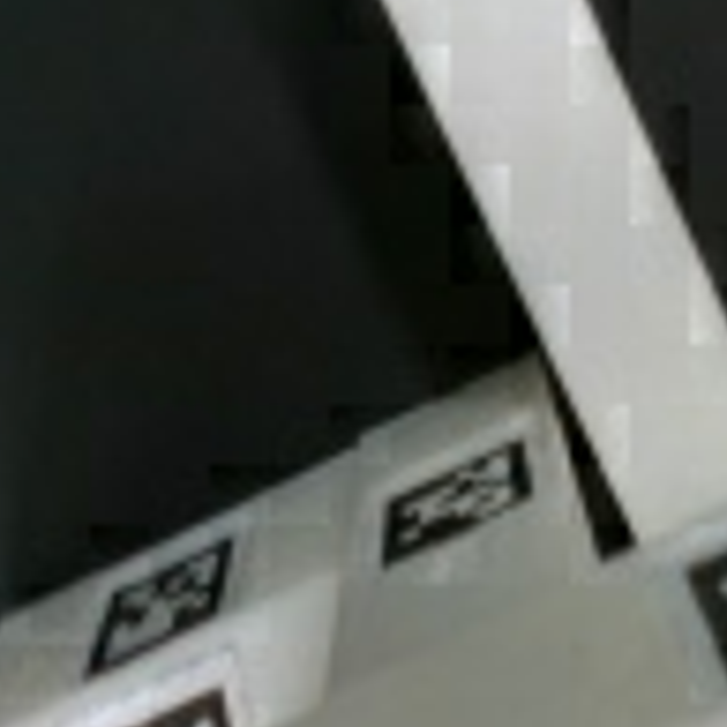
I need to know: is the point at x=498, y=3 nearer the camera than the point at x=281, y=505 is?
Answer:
Yes
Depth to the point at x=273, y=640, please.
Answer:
16.2 cm
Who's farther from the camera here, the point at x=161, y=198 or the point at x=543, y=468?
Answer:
The point at x=161, y=198
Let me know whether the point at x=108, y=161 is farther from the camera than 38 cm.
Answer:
No
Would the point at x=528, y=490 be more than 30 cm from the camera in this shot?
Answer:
No
